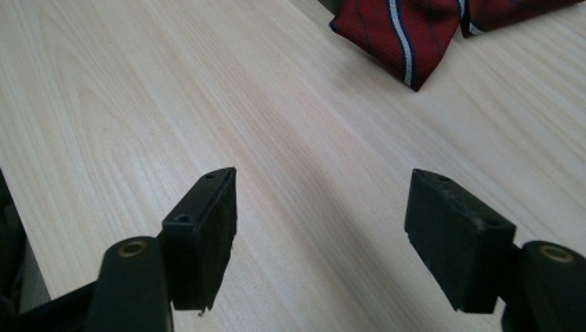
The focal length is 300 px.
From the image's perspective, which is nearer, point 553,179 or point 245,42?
point 553,179

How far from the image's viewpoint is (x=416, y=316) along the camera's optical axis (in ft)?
0.46

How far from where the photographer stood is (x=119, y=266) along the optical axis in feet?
0.20

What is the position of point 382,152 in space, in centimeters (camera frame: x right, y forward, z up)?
(4.8, 16.2, 0.7)

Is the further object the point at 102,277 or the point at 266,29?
the point at 266,29

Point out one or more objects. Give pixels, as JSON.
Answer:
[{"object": "striped tie", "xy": [407, 35]}]

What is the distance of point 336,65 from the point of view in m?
0.18

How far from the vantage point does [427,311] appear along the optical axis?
0.457ft

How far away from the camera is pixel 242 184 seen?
0.17m

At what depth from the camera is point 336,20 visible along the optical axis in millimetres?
153

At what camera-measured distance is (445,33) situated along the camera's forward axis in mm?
159

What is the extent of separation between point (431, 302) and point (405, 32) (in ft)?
0.44

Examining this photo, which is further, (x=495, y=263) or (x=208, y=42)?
(x=208, y=42)

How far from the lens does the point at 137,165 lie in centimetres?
18.0

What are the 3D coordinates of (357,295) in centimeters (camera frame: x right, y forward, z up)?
(3.1, 14.5, -6.3)

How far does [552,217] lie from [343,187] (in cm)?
10.0

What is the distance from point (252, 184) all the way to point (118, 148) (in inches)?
3.55
